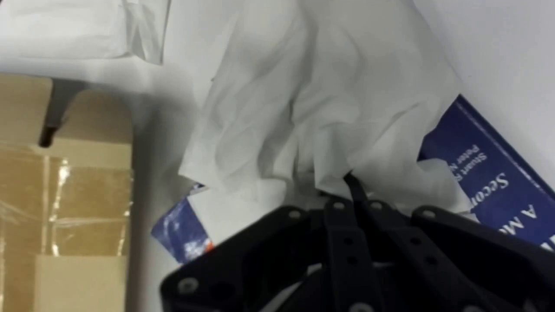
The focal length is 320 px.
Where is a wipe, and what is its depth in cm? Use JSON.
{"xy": [62, 28], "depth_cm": 22.0}
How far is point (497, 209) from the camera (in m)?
0.175
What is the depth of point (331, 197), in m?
0.140
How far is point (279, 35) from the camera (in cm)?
14.7
